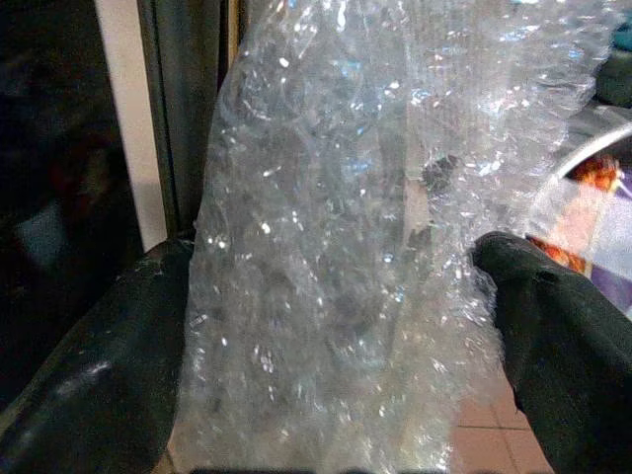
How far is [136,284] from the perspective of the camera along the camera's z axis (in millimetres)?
70

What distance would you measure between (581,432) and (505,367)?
0.024 meters

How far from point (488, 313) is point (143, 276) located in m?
0.077

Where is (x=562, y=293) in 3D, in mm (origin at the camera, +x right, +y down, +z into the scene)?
(45, 10, 74)

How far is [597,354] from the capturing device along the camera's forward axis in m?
0.063

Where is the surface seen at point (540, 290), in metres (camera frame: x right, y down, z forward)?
(0.042, 0.010, 0.076)

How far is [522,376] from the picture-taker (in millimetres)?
77

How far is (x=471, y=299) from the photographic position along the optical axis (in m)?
0.099

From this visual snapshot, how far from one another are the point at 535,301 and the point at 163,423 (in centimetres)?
7.2

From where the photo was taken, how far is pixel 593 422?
0.202 ft

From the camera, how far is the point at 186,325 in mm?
77

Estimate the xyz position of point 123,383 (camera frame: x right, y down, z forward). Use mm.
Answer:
(-30, 22, 61)

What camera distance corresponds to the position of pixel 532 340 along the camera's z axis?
0.075 m

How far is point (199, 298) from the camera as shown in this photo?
7.7 cm

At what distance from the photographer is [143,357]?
0.065 meters
